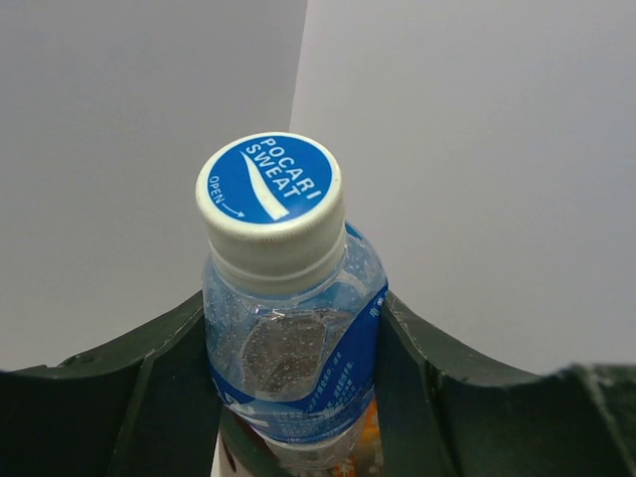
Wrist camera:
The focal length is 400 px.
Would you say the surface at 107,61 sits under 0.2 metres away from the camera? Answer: no
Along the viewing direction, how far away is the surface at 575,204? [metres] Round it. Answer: about 0.36 metres
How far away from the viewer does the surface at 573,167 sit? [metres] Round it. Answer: about 0.35 metres
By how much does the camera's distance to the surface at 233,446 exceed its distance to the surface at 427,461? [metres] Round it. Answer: about 0.14 metres
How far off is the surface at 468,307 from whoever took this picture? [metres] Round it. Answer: about 0.44 metres
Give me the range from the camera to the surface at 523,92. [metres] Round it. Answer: about 0.37 metres
